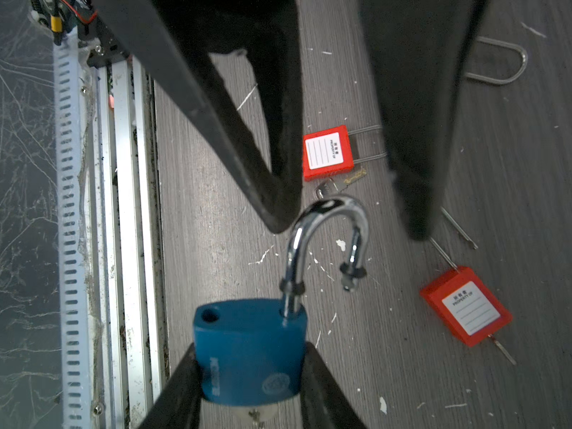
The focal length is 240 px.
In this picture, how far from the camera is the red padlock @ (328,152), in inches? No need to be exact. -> I'd say 9 in.
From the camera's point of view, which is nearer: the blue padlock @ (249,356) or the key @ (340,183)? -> The blue padlock is the nearer one.
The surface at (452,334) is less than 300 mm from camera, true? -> yes
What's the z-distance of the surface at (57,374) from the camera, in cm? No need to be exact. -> Roughly 24 cm.
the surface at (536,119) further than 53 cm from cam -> no
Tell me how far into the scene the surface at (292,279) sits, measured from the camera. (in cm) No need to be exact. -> Close to 7 cm.
